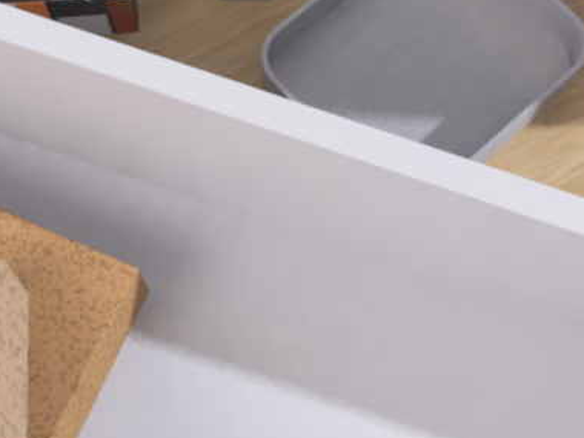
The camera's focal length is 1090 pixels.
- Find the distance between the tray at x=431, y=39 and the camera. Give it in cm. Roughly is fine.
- I'd say 50 cm.
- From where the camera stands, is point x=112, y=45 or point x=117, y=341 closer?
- That would be point x=112, y=45.
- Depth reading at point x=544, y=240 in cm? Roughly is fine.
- I'd estimate 37 cm.
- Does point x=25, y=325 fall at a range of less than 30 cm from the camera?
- No.
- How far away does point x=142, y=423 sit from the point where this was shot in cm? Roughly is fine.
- Point x=142, y=423 sits about 45 cm away.
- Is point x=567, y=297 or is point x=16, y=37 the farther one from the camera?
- Point x=567, y=297 is more distant.
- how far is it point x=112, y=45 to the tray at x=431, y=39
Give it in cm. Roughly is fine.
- Around 18 cm, point to point.
